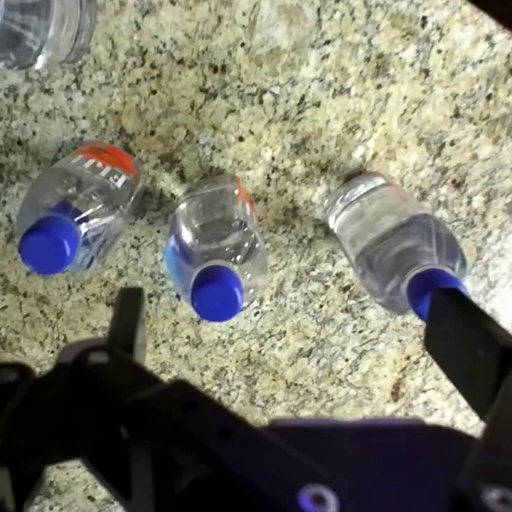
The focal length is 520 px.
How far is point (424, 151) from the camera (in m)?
0.436
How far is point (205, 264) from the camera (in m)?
0.314
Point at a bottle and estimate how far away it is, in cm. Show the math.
Location: (97, 192)
Edges: (33, 181), (118, 237)
Span in pixels = √((118 - 33)² + (237 - 181)²) = 102 px
True span ≈ 6.4 cm
Distance from the camera = focal length · true span / span in pixels = 520 · 6.4 / 102 = 32.6 cm
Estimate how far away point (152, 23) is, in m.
0.409
